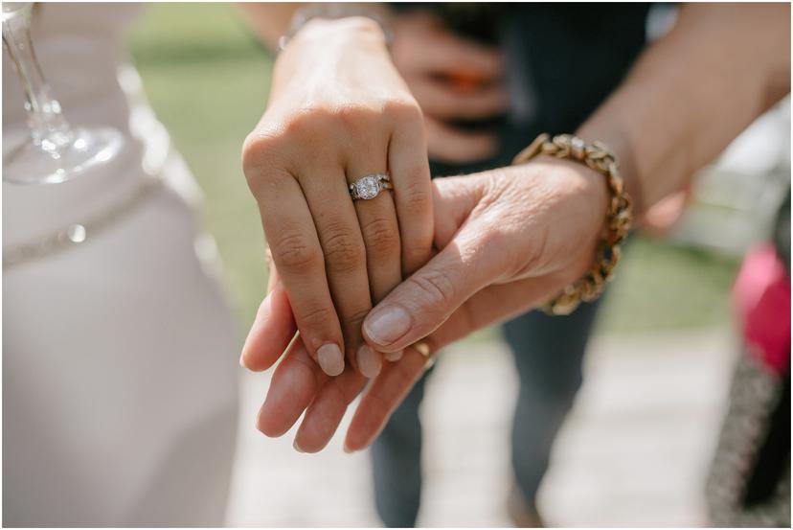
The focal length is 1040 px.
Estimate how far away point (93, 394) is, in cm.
43.4
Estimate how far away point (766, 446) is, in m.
0.587
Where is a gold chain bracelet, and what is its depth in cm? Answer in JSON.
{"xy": [614, 214], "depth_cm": 44.8}
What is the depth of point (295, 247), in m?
0.380
